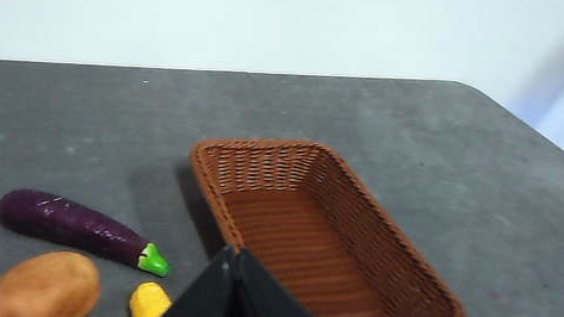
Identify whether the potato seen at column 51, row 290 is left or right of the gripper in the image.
left

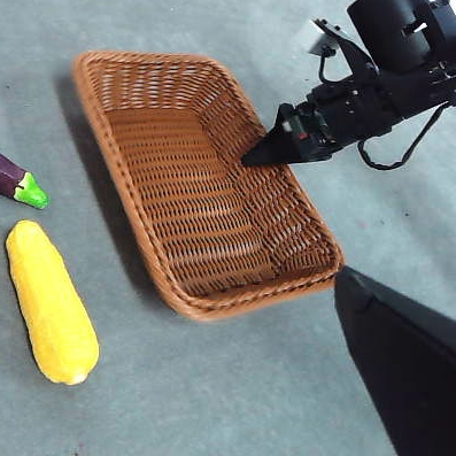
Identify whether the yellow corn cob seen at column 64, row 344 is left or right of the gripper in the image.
left

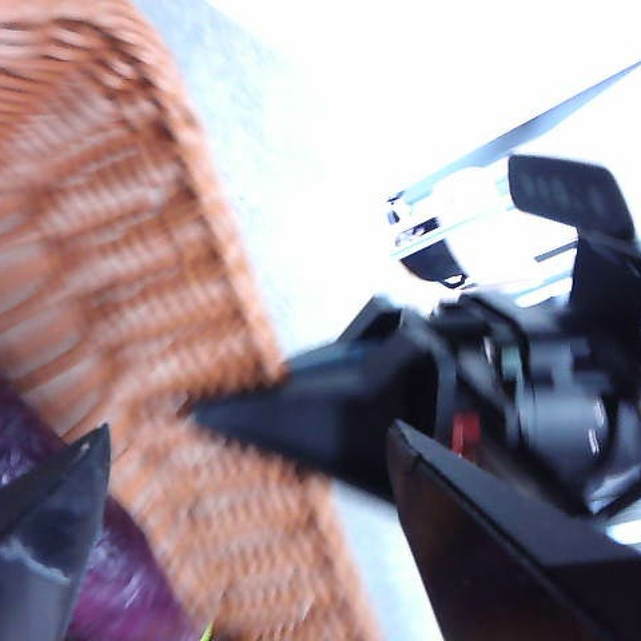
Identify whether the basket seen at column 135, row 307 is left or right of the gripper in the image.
left

